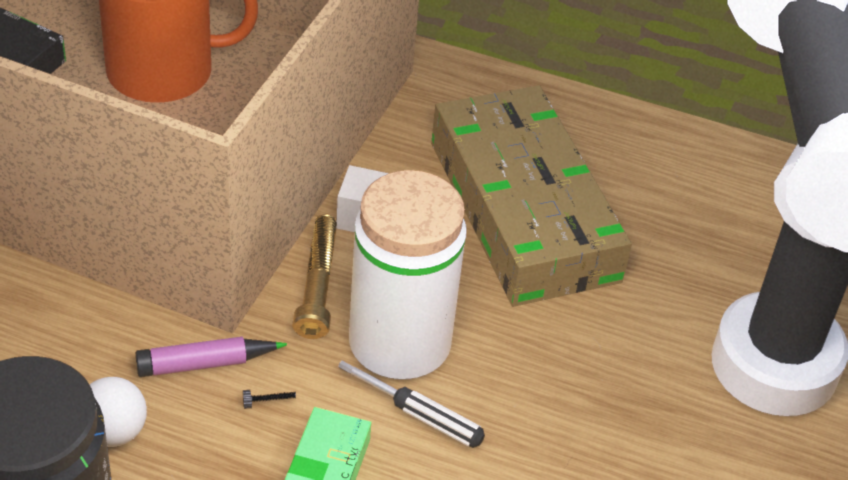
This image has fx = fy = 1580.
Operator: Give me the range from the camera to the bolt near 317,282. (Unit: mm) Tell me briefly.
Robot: 1058 mm, roughly.
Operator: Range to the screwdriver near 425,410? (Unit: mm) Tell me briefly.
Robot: It's about 999 mm away.
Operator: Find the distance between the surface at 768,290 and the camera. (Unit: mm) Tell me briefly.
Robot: Looks like 995 mm.
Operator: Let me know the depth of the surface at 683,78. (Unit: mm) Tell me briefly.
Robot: 2620 mm, roughly.
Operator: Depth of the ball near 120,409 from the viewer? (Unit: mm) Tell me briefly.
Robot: The camera is 952 mm from the ball near 120,409.
